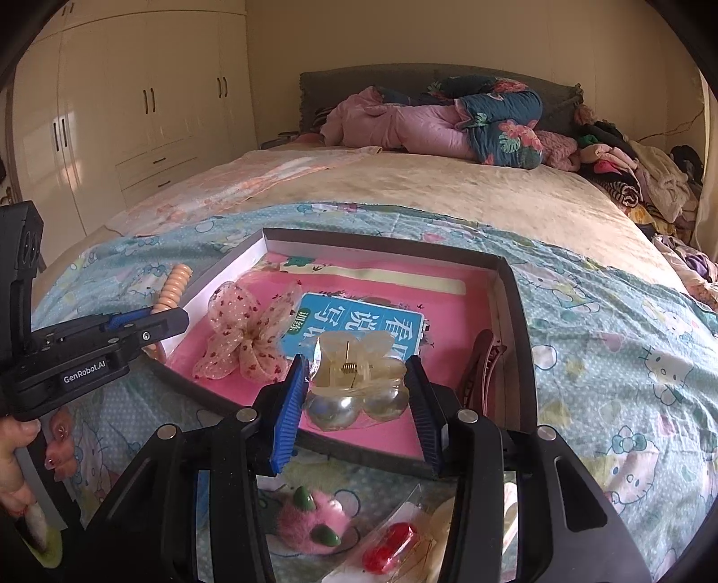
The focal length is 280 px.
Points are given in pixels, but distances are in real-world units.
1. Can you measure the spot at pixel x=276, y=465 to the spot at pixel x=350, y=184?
24.9 inches.
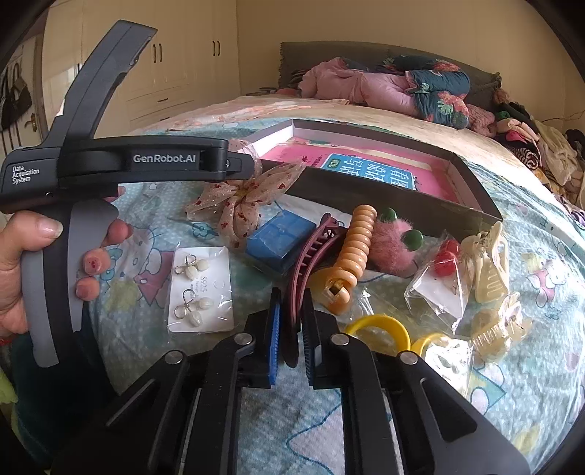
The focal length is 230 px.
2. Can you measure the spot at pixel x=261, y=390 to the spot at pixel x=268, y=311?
1.7 inches.
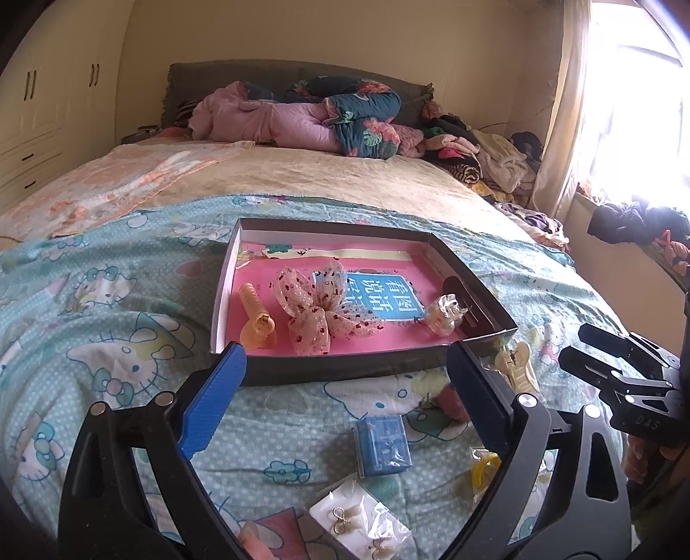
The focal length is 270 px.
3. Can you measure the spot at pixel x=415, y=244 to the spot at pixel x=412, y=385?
10.2 inches.
